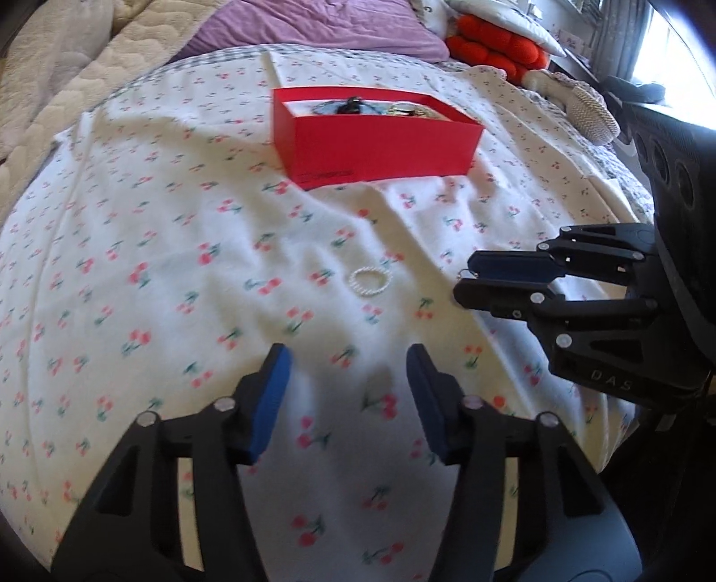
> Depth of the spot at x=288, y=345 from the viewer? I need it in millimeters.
About 124 mm.
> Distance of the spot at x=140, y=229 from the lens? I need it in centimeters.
Roughly 15.0 cm.
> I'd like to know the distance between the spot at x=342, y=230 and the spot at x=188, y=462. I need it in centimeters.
They're about 15.7 cm apart.
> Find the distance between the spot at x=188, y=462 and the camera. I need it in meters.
I'd estimate 0.086 m.
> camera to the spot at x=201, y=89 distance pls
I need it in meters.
It's 0.279 m away.
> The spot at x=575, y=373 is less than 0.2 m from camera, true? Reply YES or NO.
YES
